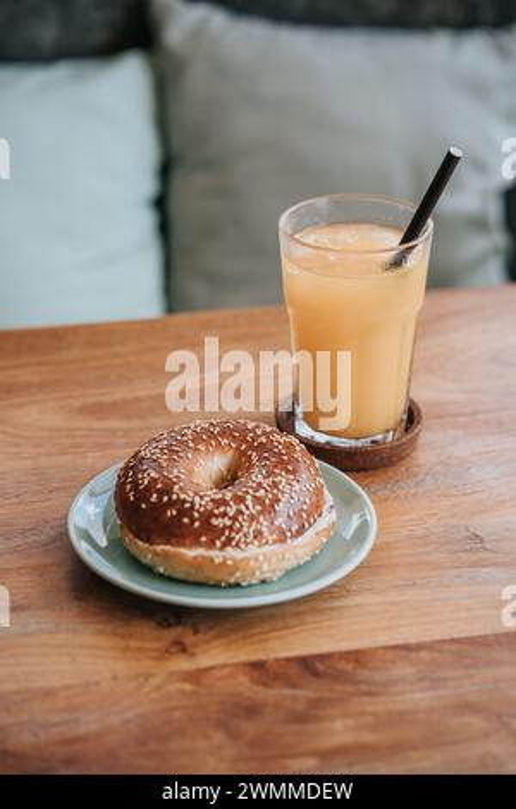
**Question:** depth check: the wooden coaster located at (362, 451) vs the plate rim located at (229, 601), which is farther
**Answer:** wooden coaster

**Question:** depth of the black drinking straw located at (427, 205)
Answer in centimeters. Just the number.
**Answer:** 100.5

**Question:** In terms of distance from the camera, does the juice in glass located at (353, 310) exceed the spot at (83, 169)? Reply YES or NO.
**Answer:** NO

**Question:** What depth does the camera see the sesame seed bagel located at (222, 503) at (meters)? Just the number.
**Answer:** 0.910

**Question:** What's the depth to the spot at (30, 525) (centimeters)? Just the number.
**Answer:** 98.5

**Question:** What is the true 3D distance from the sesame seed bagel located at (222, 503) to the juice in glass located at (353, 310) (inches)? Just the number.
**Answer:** 7.3

